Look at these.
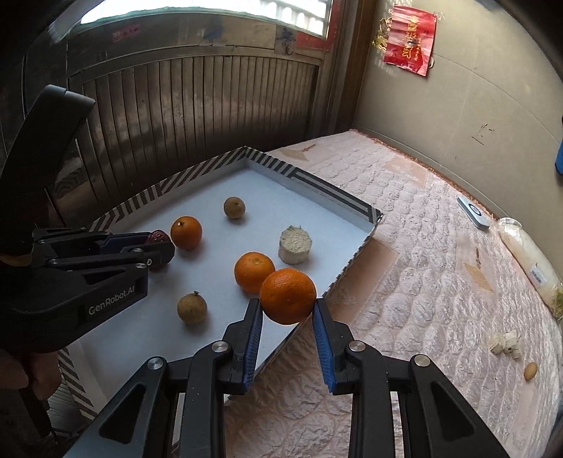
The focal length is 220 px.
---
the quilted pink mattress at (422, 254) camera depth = 24.1 cm
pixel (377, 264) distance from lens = 22.2 cm
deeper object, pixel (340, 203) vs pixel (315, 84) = Pixel (315, 84)
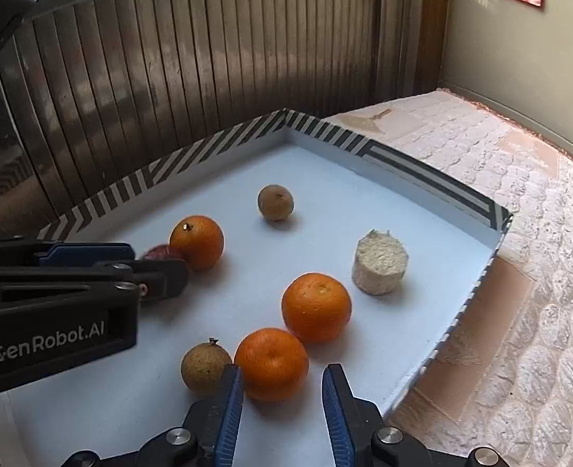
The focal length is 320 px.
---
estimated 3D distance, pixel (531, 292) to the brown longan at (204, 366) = 21.8 cm
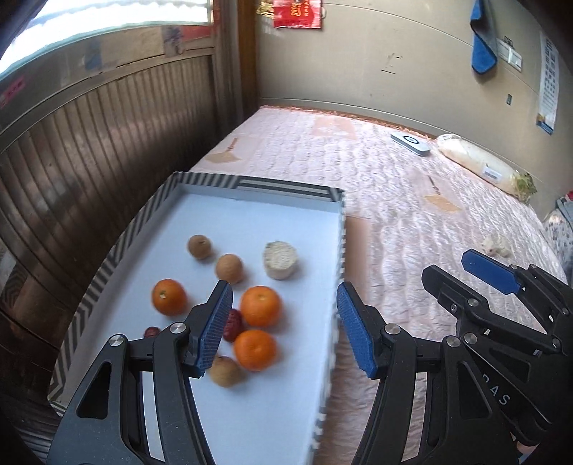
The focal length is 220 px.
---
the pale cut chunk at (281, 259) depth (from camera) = 19.7 cm
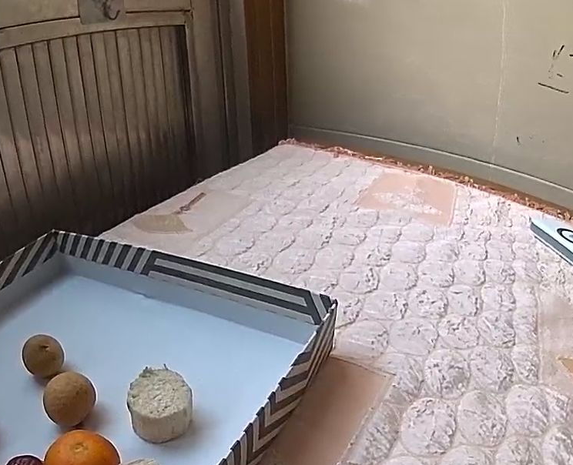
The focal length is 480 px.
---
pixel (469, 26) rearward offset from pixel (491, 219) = 20.0 cm
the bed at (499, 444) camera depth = 21.6 cm
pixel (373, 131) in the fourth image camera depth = 84.0 cm
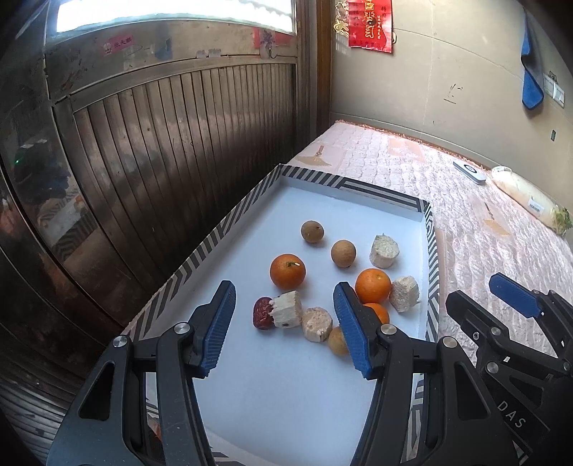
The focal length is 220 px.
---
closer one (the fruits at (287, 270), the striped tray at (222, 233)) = The fruits
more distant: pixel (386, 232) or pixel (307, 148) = Pixel (307, 148)
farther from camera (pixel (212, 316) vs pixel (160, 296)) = Pixel (160, 296)
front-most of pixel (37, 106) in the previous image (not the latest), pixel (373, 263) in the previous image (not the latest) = Pixel (373, 263) in the previous image (not the latest)
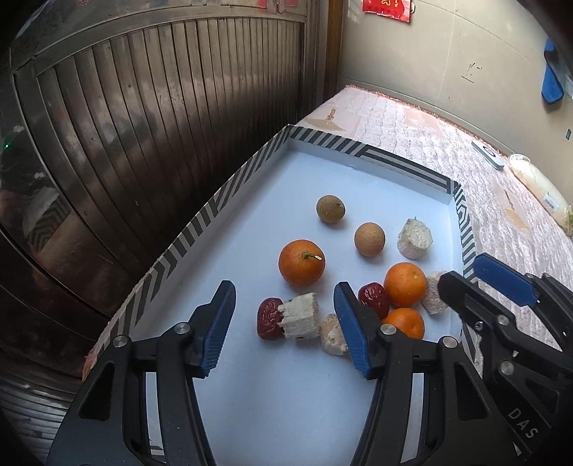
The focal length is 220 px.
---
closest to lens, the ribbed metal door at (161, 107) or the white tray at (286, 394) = The white tray
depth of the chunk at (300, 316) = 12.1 cm
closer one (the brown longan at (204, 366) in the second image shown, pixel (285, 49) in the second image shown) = The brown longan at (204, 366) in the second image shown
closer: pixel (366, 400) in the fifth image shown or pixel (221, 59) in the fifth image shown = Pixel (366, 400) in the fifth image shown
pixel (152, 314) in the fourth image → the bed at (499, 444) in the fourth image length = 22.5 cm
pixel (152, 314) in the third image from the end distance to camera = 29.6 cm
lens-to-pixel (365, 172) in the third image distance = 33.6 cm
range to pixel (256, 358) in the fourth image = 26.1 cm
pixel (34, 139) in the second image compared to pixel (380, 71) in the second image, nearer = Pixel (34, 139) in the second image
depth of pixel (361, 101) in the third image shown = 65.3 cm
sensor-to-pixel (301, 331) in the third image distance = 17.0 cm
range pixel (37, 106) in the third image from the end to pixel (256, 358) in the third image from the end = 37.9 cm
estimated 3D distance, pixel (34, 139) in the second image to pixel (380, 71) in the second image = 61.9 cm
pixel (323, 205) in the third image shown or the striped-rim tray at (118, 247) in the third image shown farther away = Pixel (323, 205) in the third image shown
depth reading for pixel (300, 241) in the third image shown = 23.5 cm
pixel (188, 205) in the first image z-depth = 25.2 cm
